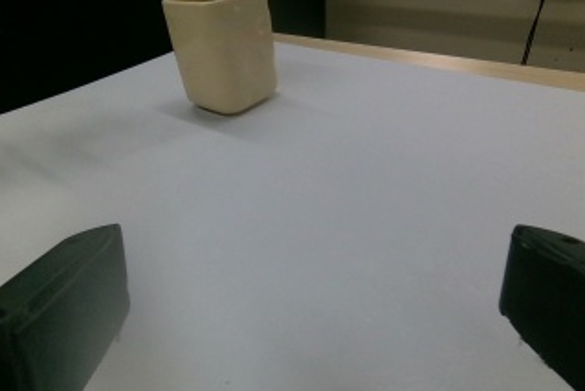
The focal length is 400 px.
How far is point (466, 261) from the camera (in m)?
0.222
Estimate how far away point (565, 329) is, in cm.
6.9
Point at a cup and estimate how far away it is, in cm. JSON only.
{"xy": [222, 50], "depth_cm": 36.8}
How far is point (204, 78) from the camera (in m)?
0.394
